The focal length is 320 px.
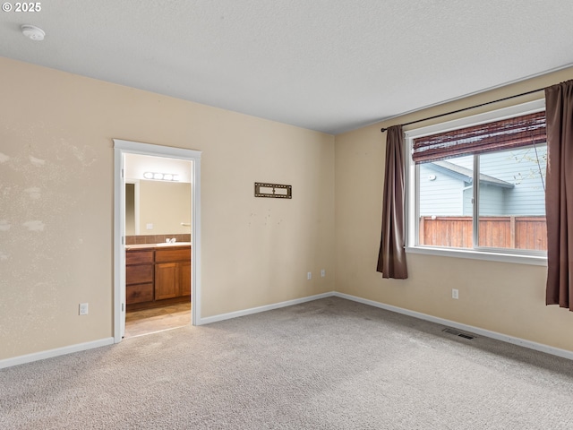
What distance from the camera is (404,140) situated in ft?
13.8

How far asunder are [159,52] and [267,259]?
2.79 metres

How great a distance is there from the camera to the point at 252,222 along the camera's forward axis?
4293 mm

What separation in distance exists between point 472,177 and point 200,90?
3172 millimetres

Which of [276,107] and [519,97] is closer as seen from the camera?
[519,97]

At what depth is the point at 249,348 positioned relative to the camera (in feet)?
10.1

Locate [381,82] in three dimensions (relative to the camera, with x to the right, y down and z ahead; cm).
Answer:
(96, -132, 320)

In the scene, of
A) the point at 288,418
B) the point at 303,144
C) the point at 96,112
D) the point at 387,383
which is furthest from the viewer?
the point at 303,144

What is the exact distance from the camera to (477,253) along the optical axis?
3486mm

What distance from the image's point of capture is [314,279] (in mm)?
5008

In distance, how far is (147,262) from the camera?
452cm

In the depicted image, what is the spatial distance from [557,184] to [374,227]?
2131mm

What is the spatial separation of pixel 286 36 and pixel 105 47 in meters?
1.44

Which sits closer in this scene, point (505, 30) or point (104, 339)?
point (505, 30)

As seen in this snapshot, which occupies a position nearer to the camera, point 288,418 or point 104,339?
point 288,418

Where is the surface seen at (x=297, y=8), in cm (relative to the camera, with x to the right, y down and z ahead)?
(7, -132, 204)

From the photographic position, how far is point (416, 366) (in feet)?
8.84

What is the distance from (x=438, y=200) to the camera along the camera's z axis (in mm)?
4004

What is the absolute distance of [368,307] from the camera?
4.50 metres

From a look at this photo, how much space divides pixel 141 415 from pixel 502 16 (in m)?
3.51

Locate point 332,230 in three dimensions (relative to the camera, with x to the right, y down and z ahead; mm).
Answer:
(758, 258, 5246)

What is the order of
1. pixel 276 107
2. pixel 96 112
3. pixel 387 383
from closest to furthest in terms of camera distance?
1. pixel 387 383
2. pixel 96 112
3. pixel 276 107

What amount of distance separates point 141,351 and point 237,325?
1094 mm
